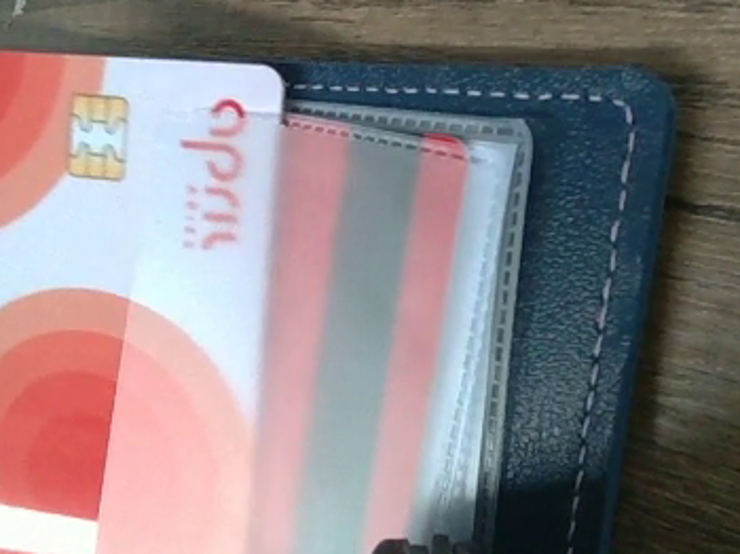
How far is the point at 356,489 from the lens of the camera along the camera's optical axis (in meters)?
0.098

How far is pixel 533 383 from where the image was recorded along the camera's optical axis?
3.45 inches

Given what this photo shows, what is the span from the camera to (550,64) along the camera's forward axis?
0.094 meters

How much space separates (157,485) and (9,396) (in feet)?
0.089

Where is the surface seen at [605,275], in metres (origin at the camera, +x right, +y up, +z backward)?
(0.024, 0.000, -0.083)

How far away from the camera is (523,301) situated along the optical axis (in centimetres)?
8.8

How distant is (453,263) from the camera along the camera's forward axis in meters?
0.090

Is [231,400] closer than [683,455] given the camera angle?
No

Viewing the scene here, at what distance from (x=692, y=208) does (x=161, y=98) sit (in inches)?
2.70

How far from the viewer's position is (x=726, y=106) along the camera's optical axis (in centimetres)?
8.1

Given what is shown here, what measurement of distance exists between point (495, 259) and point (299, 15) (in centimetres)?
5.3

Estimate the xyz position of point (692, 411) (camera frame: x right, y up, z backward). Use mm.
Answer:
(33, -14, -83)

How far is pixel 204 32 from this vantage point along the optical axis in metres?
0.133

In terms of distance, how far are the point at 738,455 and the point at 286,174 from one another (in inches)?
2.37

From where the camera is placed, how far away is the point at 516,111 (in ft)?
0.292

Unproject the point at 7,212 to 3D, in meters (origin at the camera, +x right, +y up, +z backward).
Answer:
(-0.051, 0.009, -0.119)

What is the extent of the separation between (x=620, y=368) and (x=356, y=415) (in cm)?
3.2

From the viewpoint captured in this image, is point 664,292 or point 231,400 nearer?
point 664,292

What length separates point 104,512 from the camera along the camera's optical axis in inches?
4.66

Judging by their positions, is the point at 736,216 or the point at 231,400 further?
the point at 231,400

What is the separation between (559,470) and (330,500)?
0.029m
